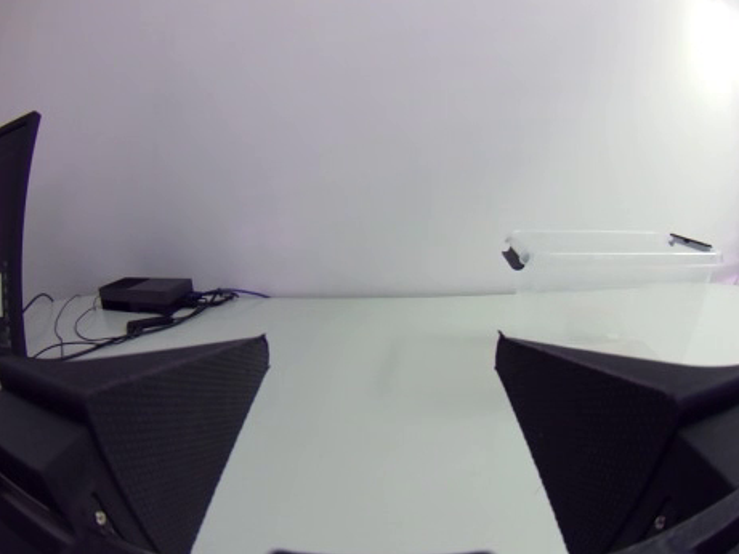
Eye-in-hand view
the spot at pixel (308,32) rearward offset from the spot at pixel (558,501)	23.4 inches
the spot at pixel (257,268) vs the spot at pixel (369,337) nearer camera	the spot at pixel (369,337)
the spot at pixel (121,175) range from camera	31.0 inches
